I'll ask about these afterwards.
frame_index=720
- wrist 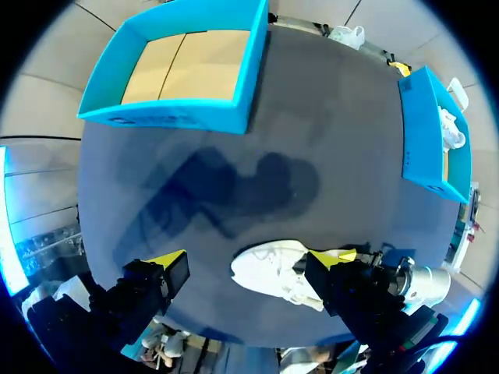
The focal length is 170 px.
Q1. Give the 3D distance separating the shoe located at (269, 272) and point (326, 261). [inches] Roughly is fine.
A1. 8 in

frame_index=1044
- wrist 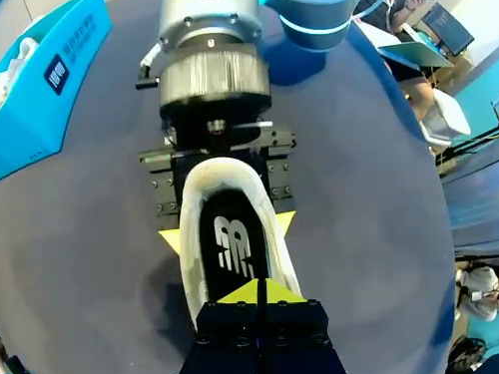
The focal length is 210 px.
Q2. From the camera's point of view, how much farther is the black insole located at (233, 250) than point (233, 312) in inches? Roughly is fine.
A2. 4 in

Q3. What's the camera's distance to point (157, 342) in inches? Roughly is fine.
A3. 7 in

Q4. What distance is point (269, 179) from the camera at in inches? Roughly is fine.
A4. 7 in

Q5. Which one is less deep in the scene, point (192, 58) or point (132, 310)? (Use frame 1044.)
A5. point (192, 58)

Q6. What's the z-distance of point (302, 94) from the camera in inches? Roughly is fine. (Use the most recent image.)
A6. 11 in

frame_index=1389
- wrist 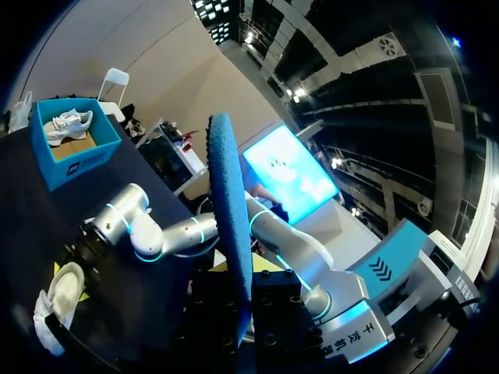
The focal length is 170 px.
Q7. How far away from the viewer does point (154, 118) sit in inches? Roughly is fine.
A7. 80 in

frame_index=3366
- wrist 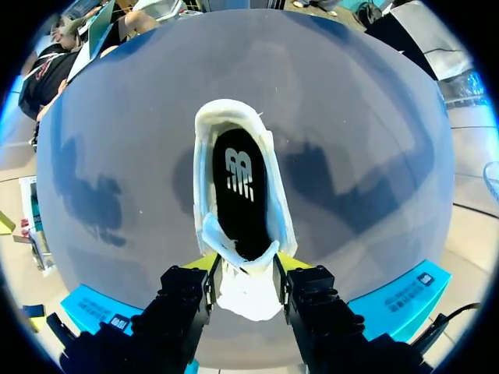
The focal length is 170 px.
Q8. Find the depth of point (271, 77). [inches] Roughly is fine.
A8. 8 in

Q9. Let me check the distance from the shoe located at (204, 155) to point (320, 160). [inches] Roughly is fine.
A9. 6 in

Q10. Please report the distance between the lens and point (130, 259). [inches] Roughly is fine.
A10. 9 in

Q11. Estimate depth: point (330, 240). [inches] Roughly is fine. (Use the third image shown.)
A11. 103 in

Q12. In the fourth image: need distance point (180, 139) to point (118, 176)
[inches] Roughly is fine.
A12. 5 in

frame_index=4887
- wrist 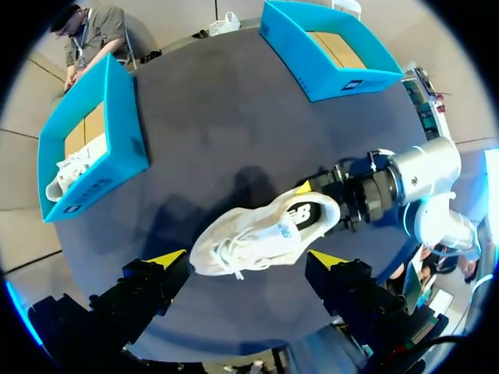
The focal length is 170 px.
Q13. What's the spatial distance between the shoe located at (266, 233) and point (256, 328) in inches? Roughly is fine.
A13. 13 in

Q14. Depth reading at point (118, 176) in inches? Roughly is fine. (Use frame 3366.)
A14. 9 in

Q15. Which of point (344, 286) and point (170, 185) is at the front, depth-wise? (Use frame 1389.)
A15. point (344, 286)

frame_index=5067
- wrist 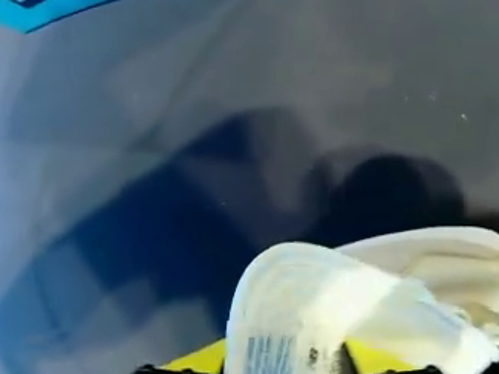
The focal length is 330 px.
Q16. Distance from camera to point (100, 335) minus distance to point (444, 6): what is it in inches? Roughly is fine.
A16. 3 in

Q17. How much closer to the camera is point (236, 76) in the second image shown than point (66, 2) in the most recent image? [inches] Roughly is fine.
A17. 6 in

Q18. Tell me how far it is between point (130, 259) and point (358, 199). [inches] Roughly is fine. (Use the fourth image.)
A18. 17 in

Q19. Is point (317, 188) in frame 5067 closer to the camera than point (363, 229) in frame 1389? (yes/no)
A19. yes

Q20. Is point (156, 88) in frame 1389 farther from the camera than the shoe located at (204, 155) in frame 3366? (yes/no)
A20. yes

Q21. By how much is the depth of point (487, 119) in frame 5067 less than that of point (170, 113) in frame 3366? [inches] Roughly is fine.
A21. 2 in

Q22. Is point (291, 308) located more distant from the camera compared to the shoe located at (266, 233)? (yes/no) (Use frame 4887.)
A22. yes

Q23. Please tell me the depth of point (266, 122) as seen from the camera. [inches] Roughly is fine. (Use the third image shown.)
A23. 83 in

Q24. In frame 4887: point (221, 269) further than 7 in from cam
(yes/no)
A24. yes

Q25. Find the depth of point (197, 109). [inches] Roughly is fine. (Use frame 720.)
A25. 7 in

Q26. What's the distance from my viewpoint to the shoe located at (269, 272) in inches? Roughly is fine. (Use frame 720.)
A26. 10 in

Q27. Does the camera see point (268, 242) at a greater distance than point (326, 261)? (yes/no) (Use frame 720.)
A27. yes

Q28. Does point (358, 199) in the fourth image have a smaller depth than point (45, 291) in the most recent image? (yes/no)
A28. yes

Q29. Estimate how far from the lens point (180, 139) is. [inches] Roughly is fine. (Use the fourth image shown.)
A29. 8 in

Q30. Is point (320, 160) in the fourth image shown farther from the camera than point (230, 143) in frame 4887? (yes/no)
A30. no

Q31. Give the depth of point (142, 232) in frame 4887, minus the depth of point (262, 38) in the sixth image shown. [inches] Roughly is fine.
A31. 5 in

